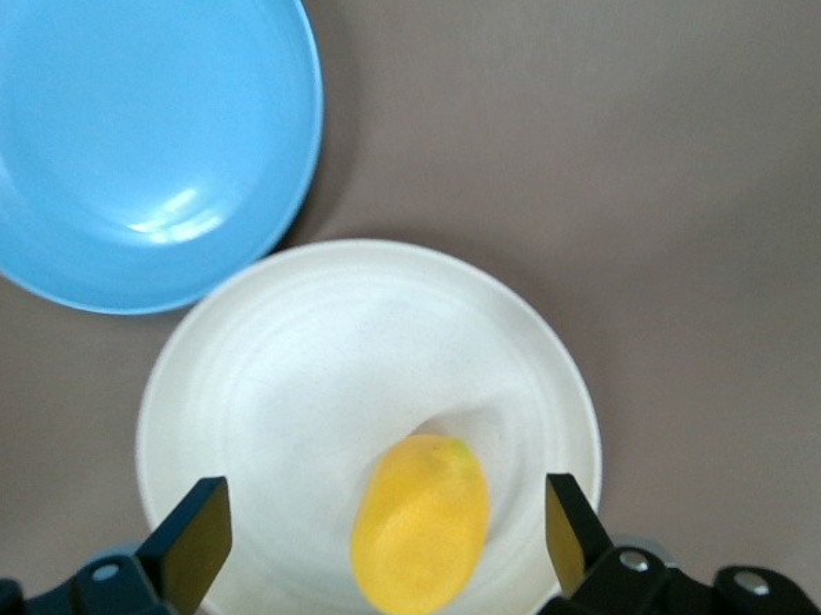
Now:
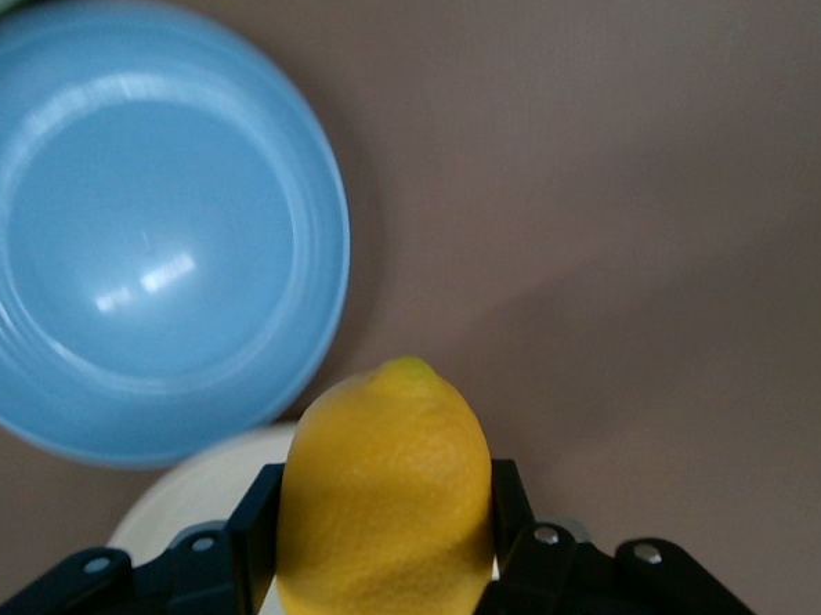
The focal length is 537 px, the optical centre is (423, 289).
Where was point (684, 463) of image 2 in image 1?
[702, 245]
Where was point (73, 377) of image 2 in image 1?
[85, 246]
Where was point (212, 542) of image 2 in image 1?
on the gripper
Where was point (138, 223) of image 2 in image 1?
[118, 86]
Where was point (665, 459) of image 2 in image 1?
[680, 244]
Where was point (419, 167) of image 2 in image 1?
out of view
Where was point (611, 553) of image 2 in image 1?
on the gripper
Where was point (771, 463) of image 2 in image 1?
[795, 231]
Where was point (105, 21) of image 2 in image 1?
out of view
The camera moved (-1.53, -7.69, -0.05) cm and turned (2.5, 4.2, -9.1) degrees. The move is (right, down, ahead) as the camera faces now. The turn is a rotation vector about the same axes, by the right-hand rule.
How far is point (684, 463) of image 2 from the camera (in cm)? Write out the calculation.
Same point in image 1: (702, 245)
Lens distortion: small
Corrected for the turn = (702, 245) rotated by (-2.5, -4.2, 9.1) degrees = (655, 310)
Disparity in y = 310 - 463 = -153 px
Pixels from centre = 310 - 289 = 21 px
Depth = (focal length × move down - pixels from centre × move ahead) / disparity = (537 × (-7.69) - 21 × (-0.05)) / (-153) = (-4129.53 - (-1.05)) / (-153) = -4128.48 / (-153) = 27.0 cm
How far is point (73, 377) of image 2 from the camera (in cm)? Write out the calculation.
Same point in image 1: (85, 246)
Lens distortion: small
Corrected for the turn = (85, 246) rotated by (-2.5, -4.2, 9.1) degrees = (39, 209)
Disparity in y = 209 - 377 = -168 px
Pixels from centre = 209 - 289 = -80 px
Depth = (focal length × move down - pixels from centre × move ahead) / disparity = (537 × (-7.69) - (-80) × (-0.05)) / (-168) = (-4129.53 - 4) / (-168) = -4133.53 / (-168) = 24.6 cm
